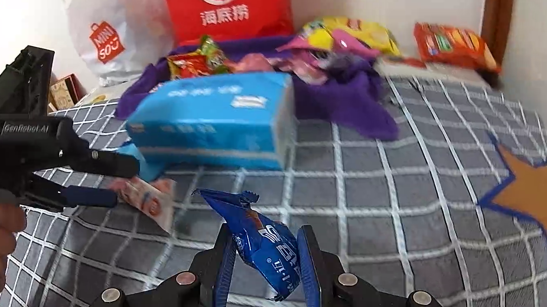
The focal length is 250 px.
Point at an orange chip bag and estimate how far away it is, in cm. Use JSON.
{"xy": [448, 44], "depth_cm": 34.4}
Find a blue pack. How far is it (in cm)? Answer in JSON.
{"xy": [233, 119], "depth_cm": 18.9}
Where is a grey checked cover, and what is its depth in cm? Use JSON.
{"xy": [394, 207], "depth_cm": 17.4}
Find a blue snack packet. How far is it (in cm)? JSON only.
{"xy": [267, 246], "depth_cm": 10.2}
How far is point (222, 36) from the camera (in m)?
0.43
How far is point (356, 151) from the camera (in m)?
0.22
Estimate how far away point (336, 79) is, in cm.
29.9
